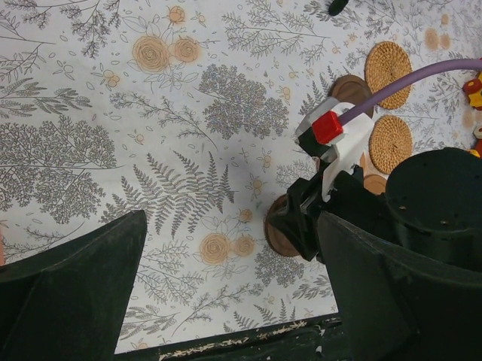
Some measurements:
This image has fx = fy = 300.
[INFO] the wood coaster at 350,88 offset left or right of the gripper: right: 7 inches
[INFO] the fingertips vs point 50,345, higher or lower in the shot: higher
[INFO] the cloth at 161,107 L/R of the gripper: left
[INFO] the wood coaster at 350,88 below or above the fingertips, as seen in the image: above
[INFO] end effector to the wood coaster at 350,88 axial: 12 inches
